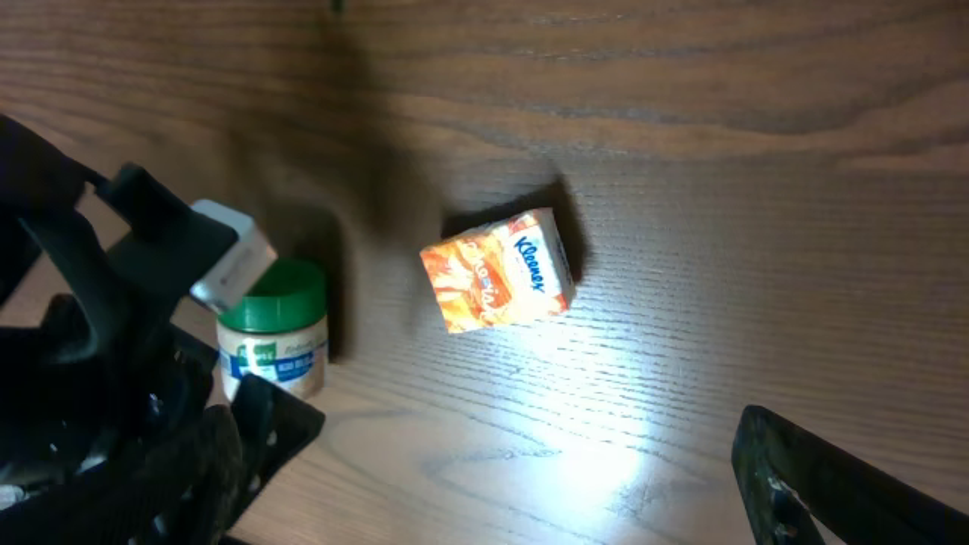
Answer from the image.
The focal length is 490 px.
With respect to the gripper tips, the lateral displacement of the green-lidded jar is 12.2 cm to the left.
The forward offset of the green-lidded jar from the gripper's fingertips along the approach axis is 17.0 cm.
